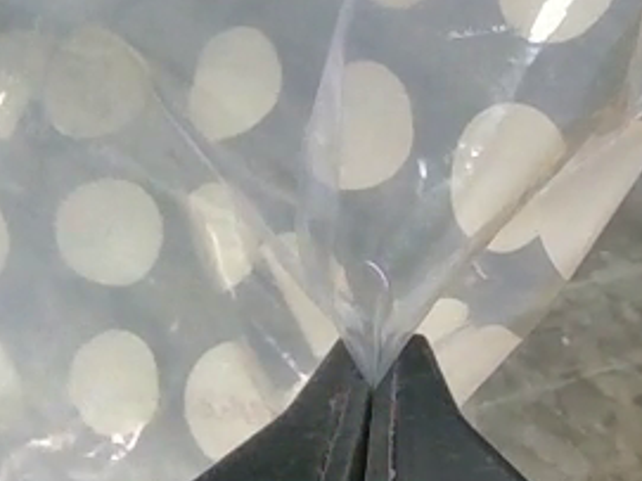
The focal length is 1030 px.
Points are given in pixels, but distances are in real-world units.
need distance the spot at pixel (x=508, y=456) to the spot at pixel (x=557, y=344)
Roughly is fine. -> Close to 0.04 m.
Tell me how far into the scene the spot at pixel (x=453, y=451) sits, measured from the camera. Roughly is fine. -> About 0.10 m.
How far off is the spot at pixel (x=600, y=396) from the spot at pixel (x=453, y=451)? Roughly is fine. -> That's roughly 0.24 m.
